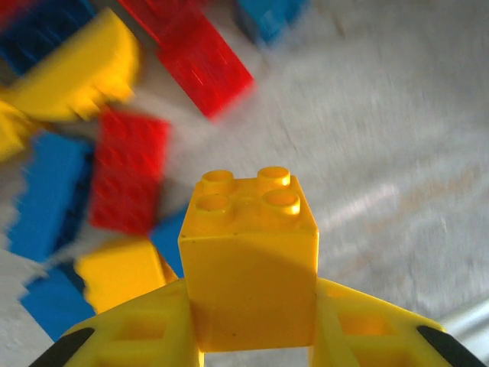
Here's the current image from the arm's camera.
Determine if the blue brick near (x=51, y=206) sits right or left of the square yellow brick near (x=248, y=238) in the picture.
A. left
B. right
-> A. left
From what you can see, is the blue brick near (x=51, y=206) too wide to fit between fingers opened to 0.06 m?
A. No
B. Yes
-> A. No
Is the blue brick near (x=51, y=206) a place that the square yellow brick near (x=248, y=238) reaches by moving closer to the camera or farther from the camera?
A. farther
B. closer
-> A. farther
Can you confirm whether the square yellow brick near (x=248, y=238) is wider than 0.02 m?
A. Yes
B. No
-> A. Yes
